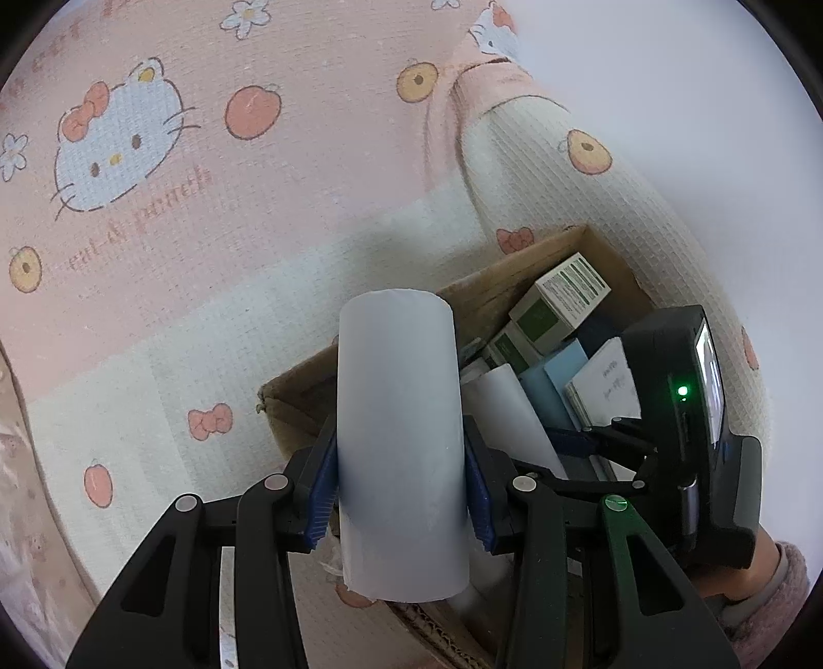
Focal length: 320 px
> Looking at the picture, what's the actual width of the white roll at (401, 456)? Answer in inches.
1.6 in
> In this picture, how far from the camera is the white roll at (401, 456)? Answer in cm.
9.0 cm
